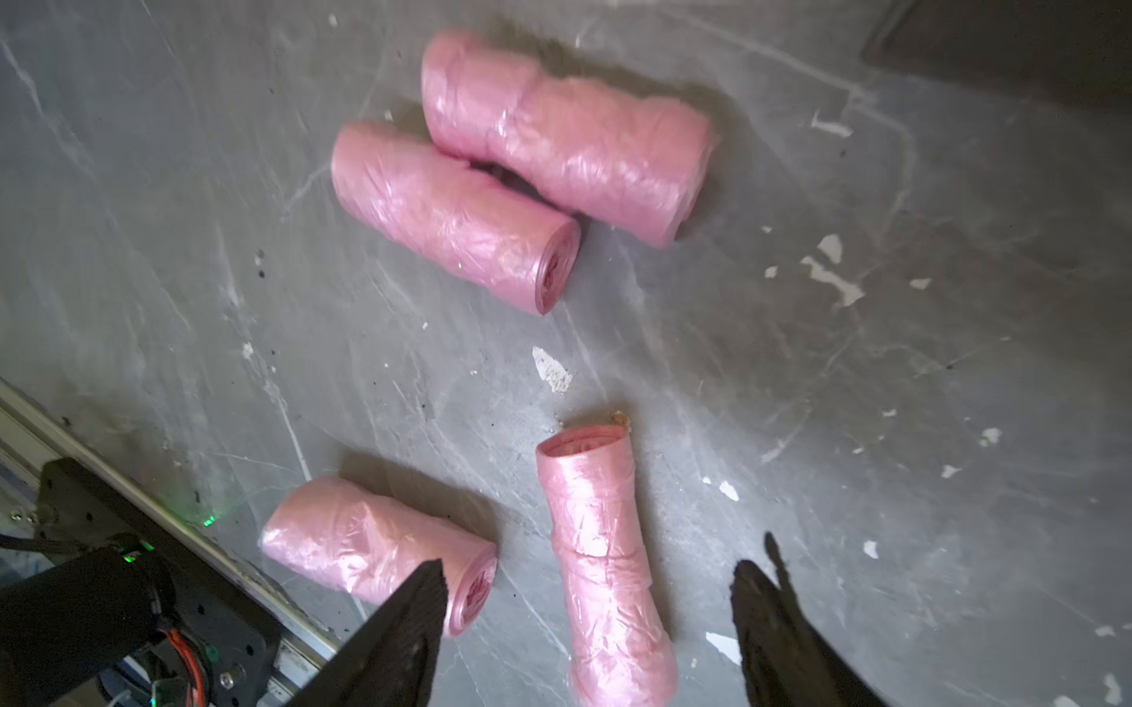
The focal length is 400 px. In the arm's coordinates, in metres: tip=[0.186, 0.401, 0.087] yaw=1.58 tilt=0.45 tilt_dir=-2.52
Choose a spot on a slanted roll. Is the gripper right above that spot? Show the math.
Slanted roll: at (603, 569)
Going straight down, the gripper lands at: (618, 485)
Gap right in the image ≈ -0.004 m
Gap up in the image ≈ -0.029 m
Image right, in the arm's axes = (cos(yaw), sin(yaw)) = (cos(1.58), sin(1.58)) = (-0.009, 1.000)
Image up, in the arm's axes = (-sin(yaw), cos(yaw)) = (-1.000, -0.009)
Move = gap right × image right + gap up × image up = -0.004 × (-0.009, 1.000) + (-0.029) × (-1.000, -0.009) = (0.029, -0.004) m
New position = tip + move = (0.186, 0.401) + (0.029, -0.004) = (0.215, 0.397) m
Distance to move = √(0.029² + (-0.004)²) = 0.029 m
Lined up (within 0.02 m)? 0.029 ≥ 0.02, so no
